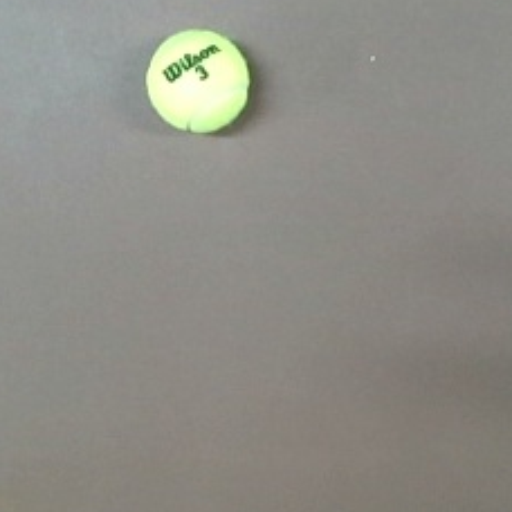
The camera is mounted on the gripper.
The real width of the ball at (196, 70) is roughly 3 inches.
Measured from the camera, the ball at (196, 70) is 22 inches away.
